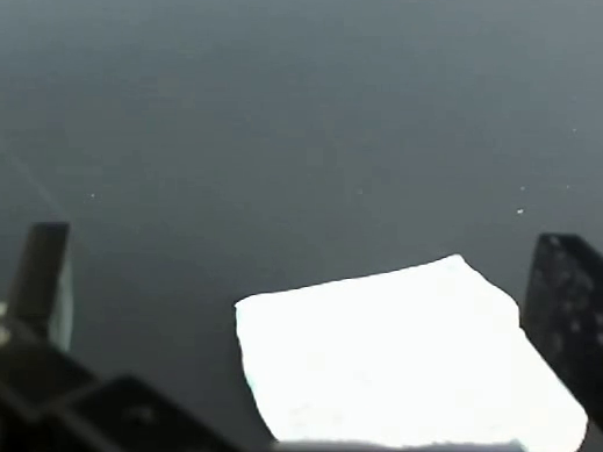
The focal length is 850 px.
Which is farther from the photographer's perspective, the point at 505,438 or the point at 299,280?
the point at 505,438

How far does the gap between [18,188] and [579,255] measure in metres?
0.37

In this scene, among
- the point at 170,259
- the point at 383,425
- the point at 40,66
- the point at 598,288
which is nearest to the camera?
the point at 598,288

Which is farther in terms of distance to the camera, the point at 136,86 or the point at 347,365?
the point at 347,365

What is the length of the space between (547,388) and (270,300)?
0.552 ft

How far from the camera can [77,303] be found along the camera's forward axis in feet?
1.59

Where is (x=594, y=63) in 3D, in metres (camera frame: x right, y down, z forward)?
(0.156, -0.090, 0.495)

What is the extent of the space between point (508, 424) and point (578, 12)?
9.35 inches

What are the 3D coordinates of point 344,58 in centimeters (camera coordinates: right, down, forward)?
(2.3, -9.2, 47.5)

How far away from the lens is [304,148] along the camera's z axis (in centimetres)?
48.3

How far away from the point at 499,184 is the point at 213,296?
6.77 inches

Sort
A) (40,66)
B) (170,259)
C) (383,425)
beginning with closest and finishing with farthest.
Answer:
(40,66)
(170,259)
(383,425)

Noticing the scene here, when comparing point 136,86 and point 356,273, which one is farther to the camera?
point 356,273

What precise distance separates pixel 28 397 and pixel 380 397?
436 millimetres

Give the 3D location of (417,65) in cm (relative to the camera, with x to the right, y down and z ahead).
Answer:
(6.2, -8.8, 48.2)

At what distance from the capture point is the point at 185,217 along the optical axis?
19.00 inches

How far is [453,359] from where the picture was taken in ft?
1.71

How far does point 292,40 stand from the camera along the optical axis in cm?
46.8

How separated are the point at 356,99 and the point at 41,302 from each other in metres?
0.37

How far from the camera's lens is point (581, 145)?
50.5cm

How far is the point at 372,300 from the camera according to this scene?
1.665ft

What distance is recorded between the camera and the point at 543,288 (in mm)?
169

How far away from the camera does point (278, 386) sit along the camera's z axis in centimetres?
50.9
